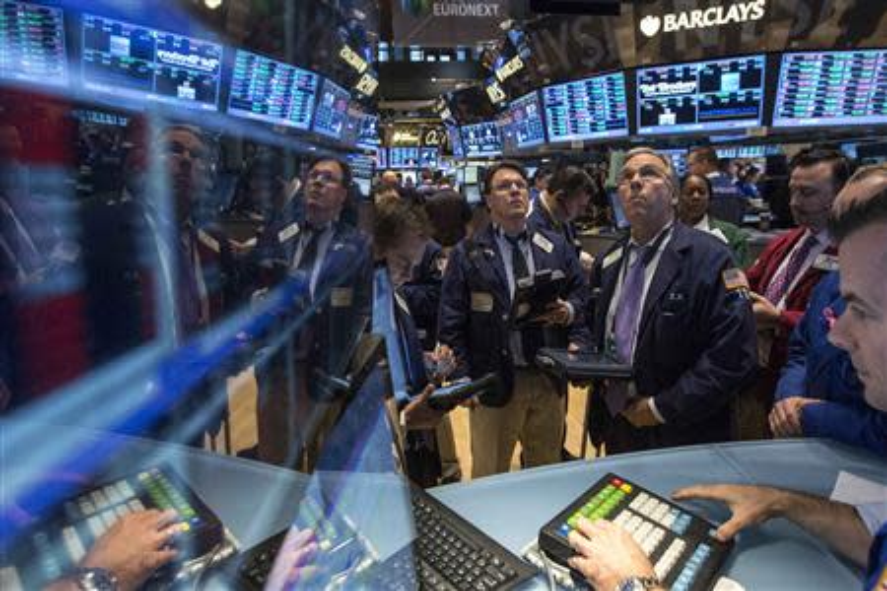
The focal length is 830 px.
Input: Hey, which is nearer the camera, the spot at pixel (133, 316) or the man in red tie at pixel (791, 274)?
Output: the spot at pixel (133, 316)
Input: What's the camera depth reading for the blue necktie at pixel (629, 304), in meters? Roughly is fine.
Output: 2.6 m
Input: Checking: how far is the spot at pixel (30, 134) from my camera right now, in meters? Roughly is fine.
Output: 1.0 m
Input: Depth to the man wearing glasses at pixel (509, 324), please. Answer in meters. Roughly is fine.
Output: 2.9 m
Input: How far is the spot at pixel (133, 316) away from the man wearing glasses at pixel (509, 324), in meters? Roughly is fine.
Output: 2.0 m
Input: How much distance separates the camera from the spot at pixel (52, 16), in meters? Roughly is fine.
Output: 1.0 m
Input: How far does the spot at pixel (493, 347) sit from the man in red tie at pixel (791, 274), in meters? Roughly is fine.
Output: 1.1 m
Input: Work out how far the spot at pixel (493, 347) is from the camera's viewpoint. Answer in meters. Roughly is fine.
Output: 3.0 m
